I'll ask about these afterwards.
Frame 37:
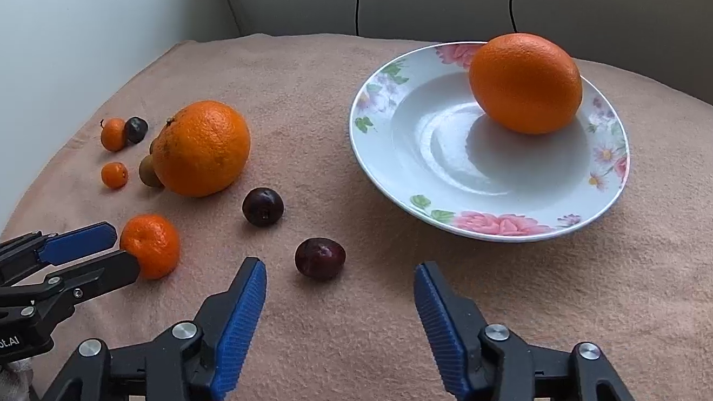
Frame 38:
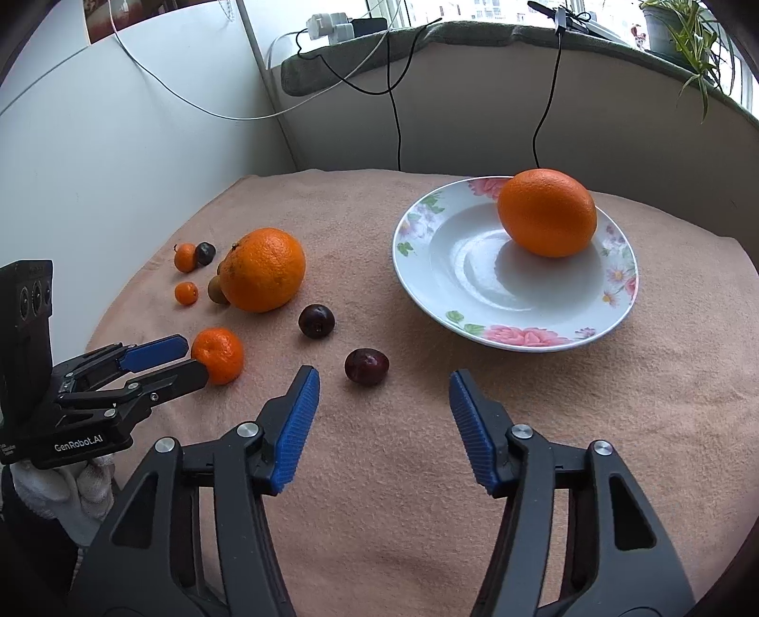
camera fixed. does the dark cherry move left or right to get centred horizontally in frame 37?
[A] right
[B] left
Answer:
[A]
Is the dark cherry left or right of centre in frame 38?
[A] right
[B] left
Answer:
[B]
